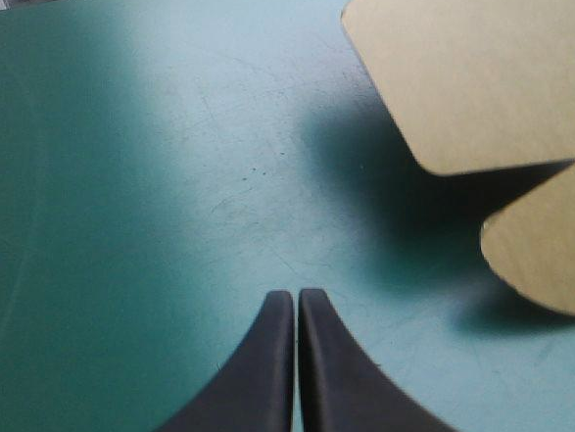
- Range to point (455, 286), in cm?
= 31.7
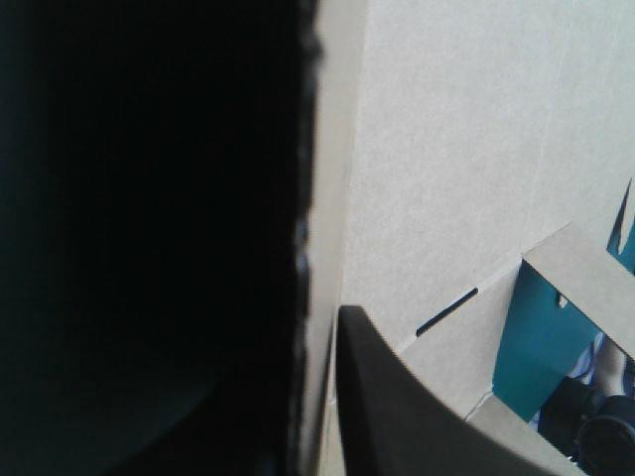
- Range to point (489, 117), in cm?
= 22.0
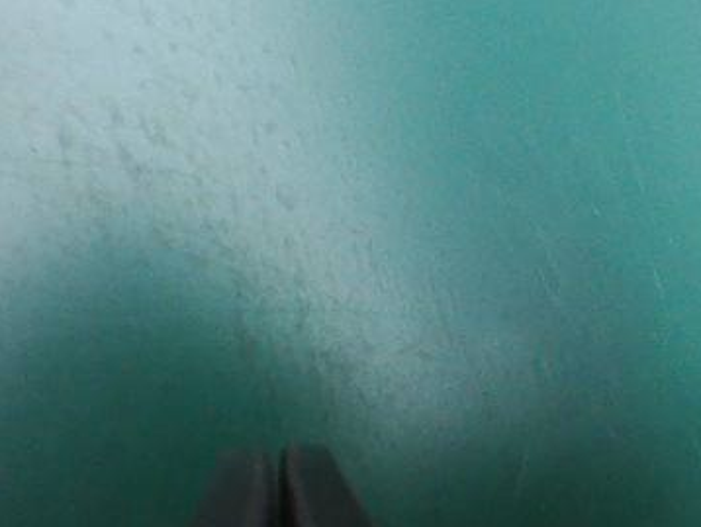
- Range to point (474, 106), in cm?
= 42.0
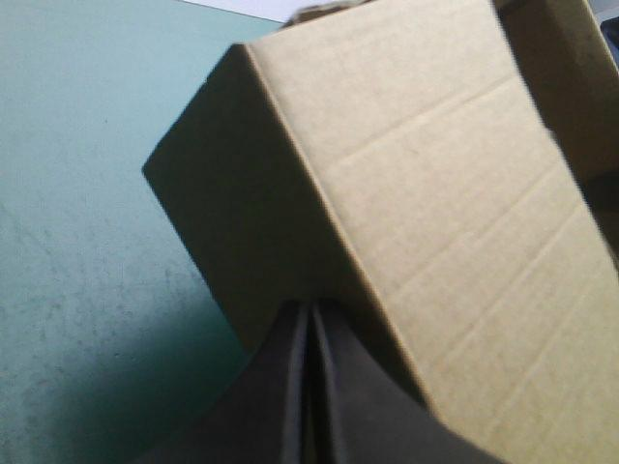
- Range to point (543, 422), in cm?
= 13.3
